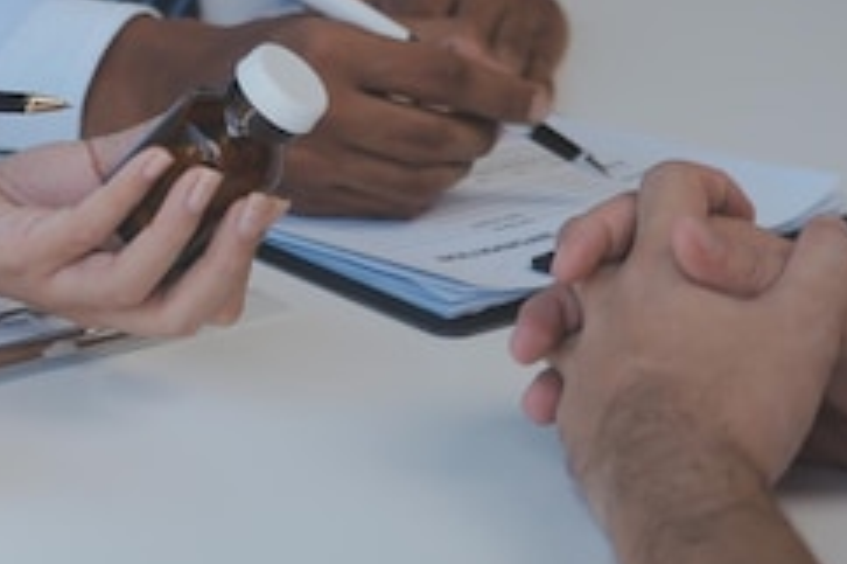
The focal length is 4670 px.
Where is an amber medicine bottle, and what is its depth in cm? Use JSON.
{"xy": [232, 138], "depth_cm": 142.3}
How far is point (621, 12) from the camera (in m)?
1.79
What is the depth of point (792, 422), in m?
1.34
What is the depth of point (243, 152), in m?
1.43
